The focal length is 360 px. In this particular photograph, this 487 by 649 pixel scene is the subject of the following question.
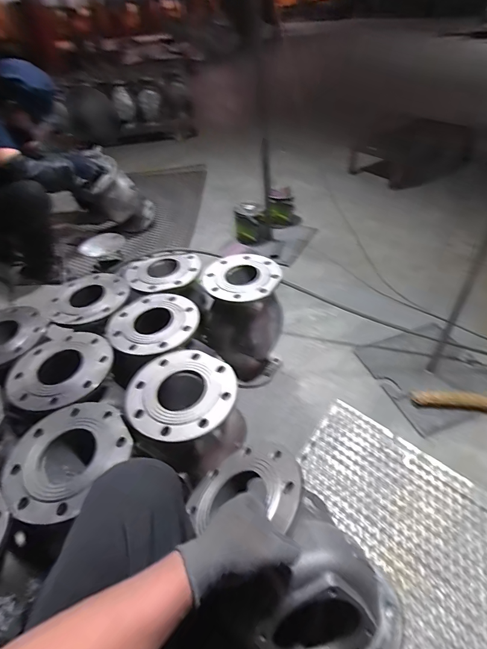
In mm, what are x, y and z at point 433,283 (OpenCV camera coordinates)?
(881, -191, 1660)

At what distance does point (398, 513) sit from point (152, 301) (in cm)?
77.9

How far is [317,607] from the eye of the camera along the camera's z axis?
0.654 m

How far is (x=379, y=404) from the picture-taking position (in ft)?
3.513

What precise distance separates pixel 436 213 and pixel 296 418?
4.361 ft

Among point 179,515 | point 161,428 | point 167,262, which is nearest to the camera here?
point 179,515

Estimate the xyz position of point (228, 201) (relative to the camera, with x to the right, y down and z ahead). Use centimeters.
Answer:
(-9.6, -76.5, 220.1)

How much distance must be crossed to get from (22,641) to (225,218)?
191.6cm

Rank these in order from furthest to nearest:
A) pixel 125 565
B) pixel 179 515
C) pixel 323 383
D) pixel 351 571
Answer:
pixel 323 383, pixel 351 571, pixel 179 515, pixel 125 565

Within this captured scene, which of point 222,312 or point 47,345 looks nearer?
point 47,345

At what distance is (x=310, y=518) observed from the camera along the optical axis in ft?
1.903

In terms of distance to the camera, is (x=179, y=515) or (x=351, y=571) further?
(x=351, y=571)

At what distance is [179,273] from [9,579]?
0.722 m

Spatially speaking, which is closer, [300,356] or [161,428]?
[161,428]

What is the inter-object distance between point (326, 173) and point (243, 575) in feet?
6.685

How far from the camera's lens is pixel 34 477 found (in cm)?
58.0

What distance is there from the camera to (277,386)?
1135 mm

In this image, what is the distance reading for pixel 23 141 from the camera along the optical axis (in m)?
1.257

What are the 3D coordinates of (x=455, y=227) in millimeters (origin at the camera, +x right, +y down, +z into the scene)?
(957, -438, 1609)

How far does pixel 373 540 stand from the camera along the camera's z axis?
80.1 cm

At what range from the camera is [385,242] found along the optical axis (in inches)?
66.61

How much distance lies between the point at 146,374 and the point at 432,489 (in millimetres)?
713

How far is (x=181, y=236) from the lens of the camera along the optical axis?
1.865 meters
